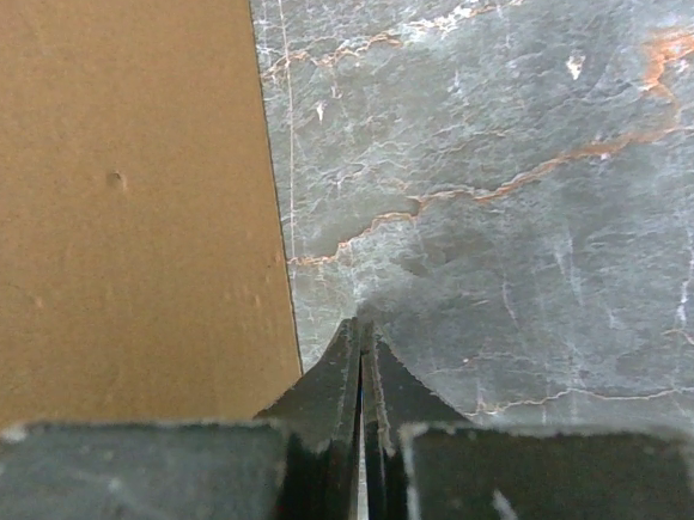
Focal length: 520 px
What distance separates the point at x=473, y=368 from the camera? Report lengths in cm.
About 13.8 centimeters.
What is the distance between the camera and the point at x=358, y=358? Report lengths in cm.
About 11.2 centimeters.
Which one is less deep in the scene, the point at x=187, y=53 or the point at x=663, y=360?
The point at x=663, y=360.
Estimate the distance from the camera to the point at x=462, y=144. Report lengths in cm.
About 13.5 centimeters.
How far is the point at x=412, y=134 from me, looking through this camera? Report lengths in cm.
About 14.3 centimeters.
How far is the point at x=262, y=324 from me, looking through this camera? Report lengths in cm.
About 15.4 centimeters.
